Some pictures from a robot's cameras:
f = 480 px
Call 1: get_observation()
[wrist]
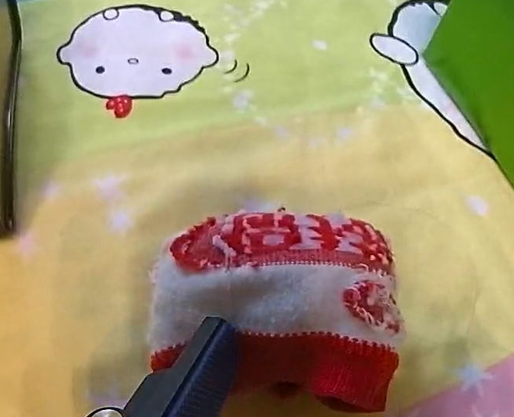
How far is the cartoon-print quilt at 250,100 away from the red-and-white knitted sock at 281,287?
111 mm
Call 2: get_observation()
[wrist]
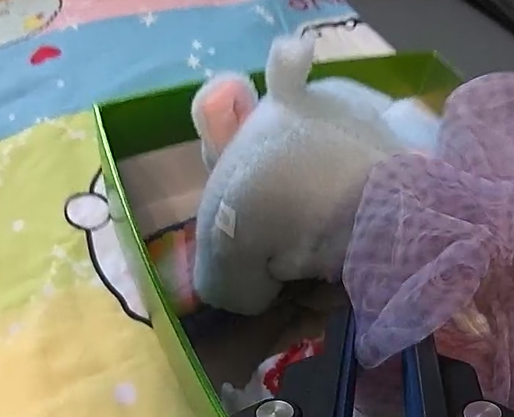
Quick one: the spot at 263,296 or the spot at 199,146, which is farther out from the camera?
the spot at 199,146
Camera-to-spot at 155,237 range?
244 mm
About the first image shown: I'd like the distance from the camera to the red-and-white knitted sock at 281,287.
118 mm
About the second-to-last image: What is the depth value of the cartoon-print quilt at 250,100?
207 mm
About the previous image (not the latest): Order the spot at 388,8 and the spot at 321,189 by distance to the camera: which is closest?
the spot at 321,189
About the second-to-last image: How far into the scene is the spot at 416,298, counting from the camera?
161 mm
